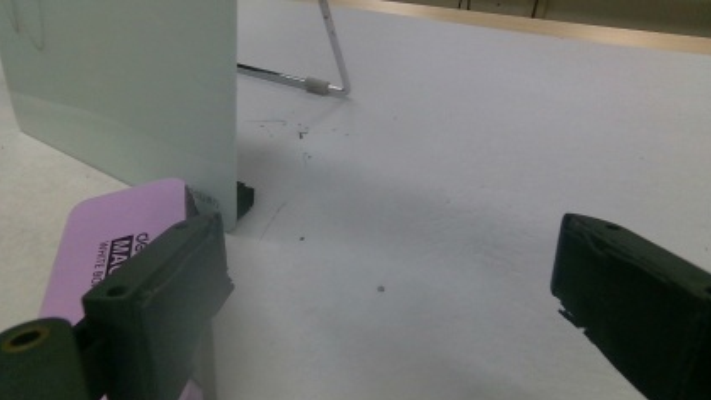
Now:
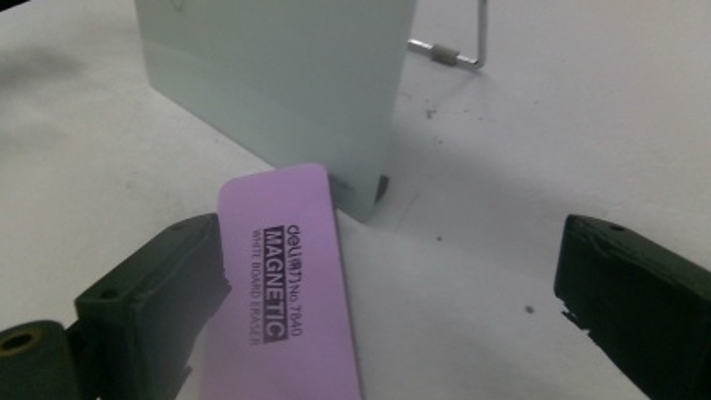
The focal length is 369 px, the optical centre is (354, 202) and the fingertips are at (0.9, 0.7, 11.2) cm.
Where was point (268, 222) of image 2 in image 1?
[117, 234]
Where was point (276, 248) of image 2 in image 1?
[122, 255]
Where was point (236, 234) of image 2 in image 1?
[82, 248]
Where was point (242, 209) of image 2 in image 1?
[92, 225]
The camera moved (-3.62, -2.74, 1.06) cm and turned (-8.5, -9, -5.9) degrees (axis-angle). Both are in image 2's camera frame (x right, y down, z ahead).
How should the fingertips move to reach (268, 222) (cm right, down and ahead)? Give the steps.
Match in image 1: (117, 234)
Lens distortion: small
With the camera's turn undone = (117, 234) rotated by (8.5, 9, 5.9) degrees = (192, 159)
Shift in x = 192 - 268 = -76 px
Pixels from centre = 192 - 354 = -162 px
Depth = (focal length * move right - pixels from centre * move ahead) / shift = (369 * (-3.62) - (-162) * 1.06) / (-76) = (-1335.78 - (-171.72)) / (-76) = -1164.06 / (-76) = 15.3 cm
Right of the camera = (x - centre x) * depth / focal length = (268 - 354) * 15.3 / 369 = -3.6 cm
Down from the camera = (y - centre y) * depth / focal length = (222 - 202) * 15.3 / 369 = 0.8 cm
Offset = (right, down, depth) - fingertips = (-3.6, 0.8, 15.3) - (0.9, 0.7, 11.2) = (-4.5, 0.1, 4.1) cm
Would closing now pinch that exact spot? no
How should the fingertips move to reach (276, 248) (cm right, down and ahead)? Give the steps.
Match in image 1: (122, 255)
Lens distortion: small
With the camera's turn undone = (122, 255) rotated by (8.5, 9, 5.9) degrees = (196, 179)
Shift in x = 196 - 276 = -80 px
Pixels from centre = 196 - 354 = -158 px
Depth = (focal length * move right - pixels from centre * move ahead) / shift = (369 * (-3.62) - (-158) * 1.06) / (-80) = (-1335.78 - (-167.48)) / (-80) = -1168.3 / (-80) = 14.6 cm
Right of the camera = (x - centre x) * depth / focal length = (276 - 354) * 14.6 / 369 = -3.1 cm
Down from the camera = (y - centre y) * depth / focal length = (248 - 202) * 14.6 / 369 = 1.8 cm
Offset = (right, down, depth) - fingertips = (-3.1, 1.8, 14.6) - (0.9, 0.7, 11.2) = (-4.0, 1.1, 3.4) cm
Would closing now pinch that exact spot? no
